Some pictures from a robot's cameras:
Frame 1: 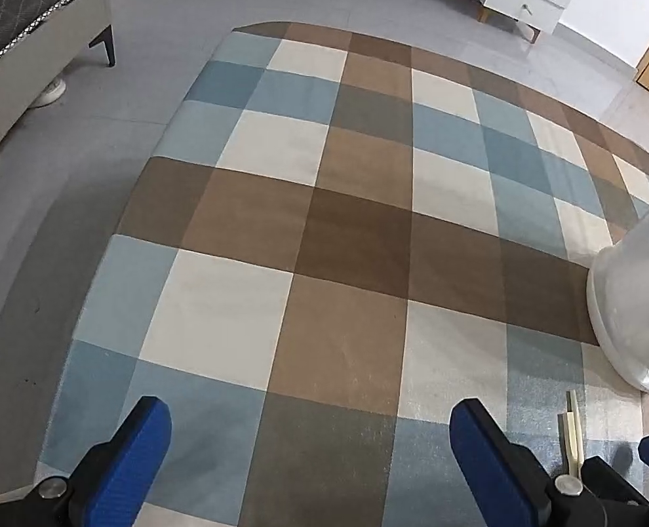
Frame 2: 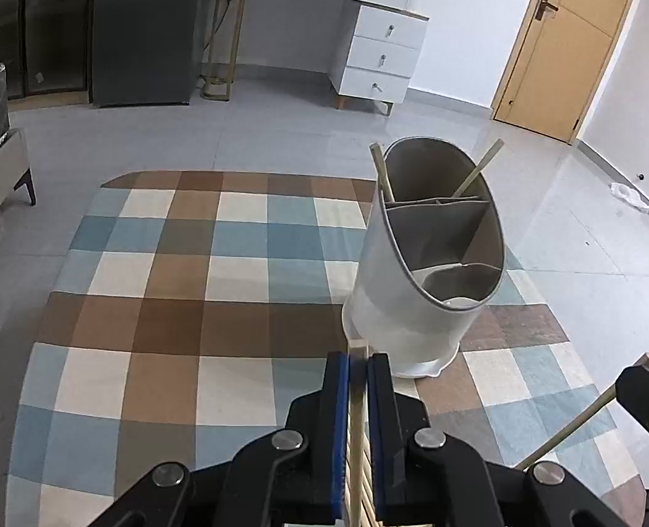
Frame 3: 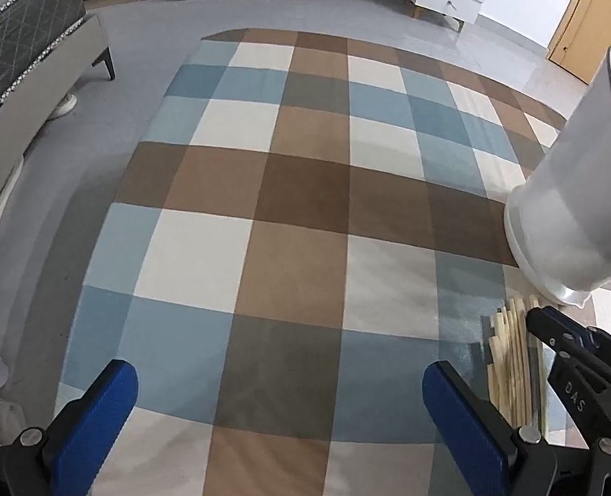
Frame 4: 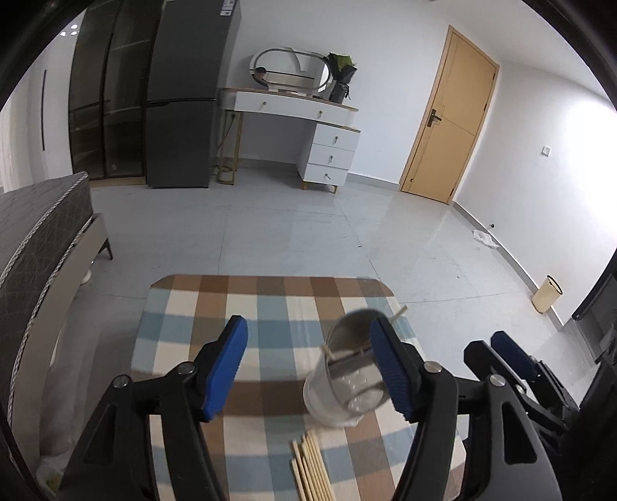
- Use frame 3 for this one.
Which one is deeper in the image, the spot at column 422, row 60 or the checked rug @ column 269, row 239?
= spot at column 422, row 60
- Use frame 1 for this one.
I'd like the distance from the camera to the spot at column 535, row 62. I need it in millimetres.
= 1324
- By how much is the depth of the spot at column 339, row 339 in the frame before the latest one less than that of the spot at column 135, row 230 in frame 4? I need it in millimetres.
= 856
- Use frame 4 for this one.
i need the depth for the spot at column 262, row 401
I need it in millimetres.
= 324
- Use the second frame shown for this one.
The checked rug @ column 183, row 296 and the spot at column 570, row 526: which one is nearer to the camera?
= spot at column 570, row 526
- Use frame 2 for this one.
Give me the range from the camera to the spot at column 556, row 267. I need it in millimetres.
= 1138
